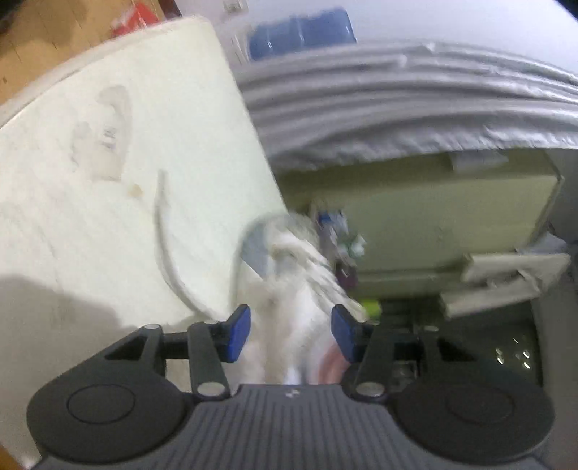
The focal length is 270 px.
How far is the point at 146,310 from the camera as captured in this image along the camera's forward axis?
13.1 centimetres

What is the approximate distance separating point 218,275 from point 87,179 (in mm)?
129

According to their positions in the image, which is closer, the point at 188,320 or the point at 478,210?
the point at 188,320

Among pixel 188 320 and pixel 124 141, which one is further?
pixel 188 320

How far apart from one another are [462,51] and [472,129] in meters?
0.348

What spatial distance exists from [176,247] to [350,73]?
2.665 ft

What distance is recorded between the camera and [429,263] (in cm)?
139.5

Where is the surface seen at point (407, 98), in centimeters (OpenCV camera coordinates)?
(34.3, -44.2, 64.9)

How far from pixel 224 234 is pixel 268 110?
0.740 m

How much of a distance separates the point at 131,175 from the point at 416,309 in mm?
2287

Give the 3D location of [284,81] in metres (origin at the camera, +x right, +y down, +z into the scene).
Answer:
(-0.023, -0.548, 0.766)

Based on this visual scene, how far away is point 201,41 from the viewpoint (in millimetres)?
185

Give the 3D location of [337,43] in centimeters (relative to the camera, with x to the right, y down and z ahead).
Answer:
(15.7, -69.4, 71.1)

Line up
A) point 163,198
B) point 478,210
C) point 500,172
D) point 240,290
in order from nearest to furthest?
1. point 163,198
2. point 240,290
3. point 500,172
4. point 478,210

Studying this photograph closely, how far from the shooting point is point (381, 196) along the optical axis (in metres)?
1.063

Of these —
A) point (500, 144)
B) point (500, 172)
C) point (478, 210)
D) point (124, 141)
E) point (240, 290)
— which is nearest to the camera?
point (124, 141)

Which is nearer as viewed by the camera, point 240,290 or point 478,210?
point 240,290

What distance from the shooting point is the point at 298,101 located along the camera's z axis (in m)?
0.778

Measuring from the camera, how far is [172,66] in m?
0.153

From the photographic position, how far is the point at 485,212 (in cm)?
102.5

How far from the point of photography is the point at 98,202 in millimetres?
104

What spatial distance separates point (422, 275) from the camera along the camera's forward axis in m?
1.482

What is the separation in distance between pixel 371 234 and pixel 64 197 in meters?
1.275
